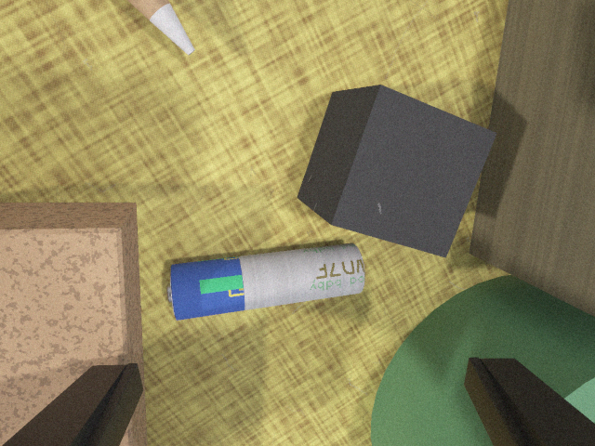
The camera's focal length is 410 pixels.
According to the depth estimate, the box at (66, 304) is 8 centimeters from the camera.
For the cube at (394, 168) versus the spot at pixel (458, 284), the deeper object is the spot at pixel (458, 284).
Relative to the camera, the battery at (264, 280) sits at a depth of 10 centimeters.
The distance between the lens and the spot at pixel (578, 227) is 10 centimeters.
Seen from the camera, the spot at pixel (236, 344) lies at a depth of 12 centimeters.
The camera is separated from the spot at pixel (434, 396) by 12 centimeters.
